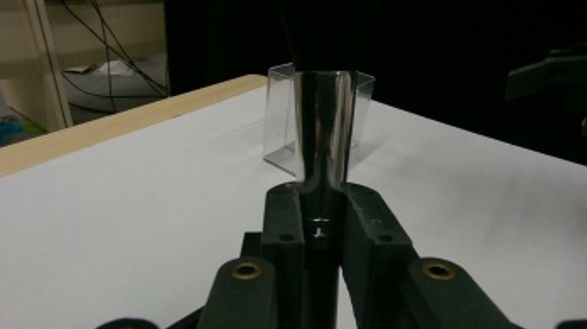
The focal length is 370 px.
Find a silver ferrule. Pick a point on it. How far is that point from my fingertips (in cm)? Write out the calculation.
Where the fingertips would meet: pixel (321, 213), depth ~ 11.4 cm
Silver ferrule: pixel (323, 86), depth ~ 7.9 cm
Forward = object depth - fingertip depth = 7.9 - 11.4 = -3.5 cm
Right of the fingertips ~ -0.2 cm
Down from the fingertips ~ -3.0 cm
Distance = sqrt(forward**2 + right**2 + down**2) = sqrt((-3.5)**2 + (-0.2)**2 + (-3.0)**2) = 4.6 cm
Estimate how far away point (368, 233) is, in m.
0.07
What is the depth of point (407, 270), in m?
0.07
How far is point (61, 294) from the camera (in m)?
0.24
